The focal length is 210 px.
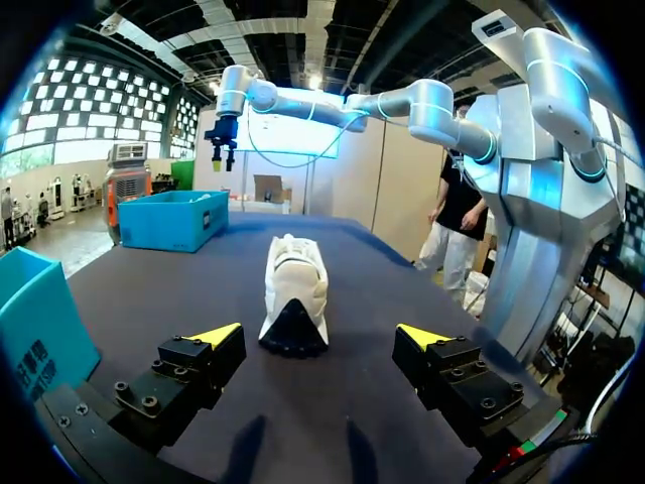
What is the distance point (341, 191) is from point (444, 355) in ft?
7.549

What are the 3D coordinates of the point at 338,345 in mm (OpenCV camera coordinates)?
(25, 138, 277)

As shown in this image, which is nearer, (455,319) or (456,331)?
(456,331)

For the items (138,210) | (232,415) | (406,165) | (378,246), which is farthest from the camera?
(406,165)

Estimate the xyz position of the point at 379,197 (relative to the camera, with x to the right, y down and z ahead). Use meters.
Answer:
(0.659, -0.556, 2.288)

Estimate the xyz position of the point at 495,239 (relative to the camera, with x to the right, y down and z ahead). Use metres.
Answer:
(2.291, -0.096, 2.106)

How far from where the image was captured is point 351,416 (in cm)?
16.7

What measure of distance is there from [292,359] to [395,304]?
0.241 m

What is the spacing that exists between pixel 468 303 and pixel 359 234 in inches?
58.41

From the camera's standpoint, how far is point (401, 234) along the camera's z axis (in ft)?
7.962

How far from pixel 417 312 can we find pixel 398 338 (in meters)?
0.305

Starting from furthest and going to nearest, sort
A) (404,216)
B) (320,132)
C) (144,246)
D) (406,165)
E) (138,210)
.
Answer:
1. (404,216)
2. (406,165)
3. (320,132)
4. (144,246)
5. (138,210)

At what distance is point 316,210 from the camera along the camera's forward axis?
2330 millimetres

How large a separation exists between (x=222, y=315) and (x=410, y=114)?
643 mm

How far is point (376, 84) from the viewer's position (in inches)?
177.45

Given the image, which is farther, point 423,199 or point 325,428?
point 423,199

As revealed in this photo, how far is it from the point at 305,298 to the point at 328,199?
2139 mm

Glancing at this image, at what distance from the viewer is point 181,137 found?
5149 millimetres

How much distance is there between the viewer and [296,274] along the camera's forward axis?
0.234 meters

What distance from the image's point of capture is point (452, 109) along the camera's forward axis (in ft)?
1.302

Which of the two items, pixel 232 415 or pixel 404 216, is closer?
pixel 232 415

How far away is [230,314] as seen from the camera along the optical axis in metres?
0.309

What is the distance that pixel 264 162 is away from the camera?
2.044 meters
